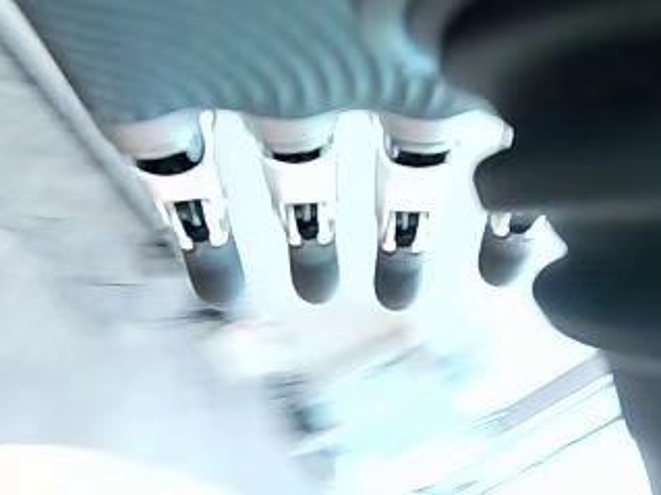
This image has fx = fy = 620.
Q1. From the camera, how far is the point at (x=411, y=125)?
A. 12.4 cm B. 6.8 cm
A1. A.

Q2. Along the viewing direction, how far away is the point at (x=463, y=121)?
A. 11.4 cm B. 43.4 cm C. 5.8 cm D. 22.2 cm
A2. A.

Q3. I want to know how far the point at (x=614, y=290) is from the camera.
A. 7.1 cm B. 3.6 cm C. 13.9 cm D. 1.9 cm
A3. A.

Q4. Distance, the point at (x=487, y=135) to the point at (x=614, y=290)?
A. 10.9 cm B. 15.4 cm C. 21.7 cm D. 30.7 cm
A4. A.

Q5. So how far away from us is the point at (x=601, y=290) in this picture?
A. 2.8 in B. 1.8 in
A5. A.

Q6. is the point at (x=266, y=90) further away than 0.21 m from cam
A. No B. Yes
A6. A.

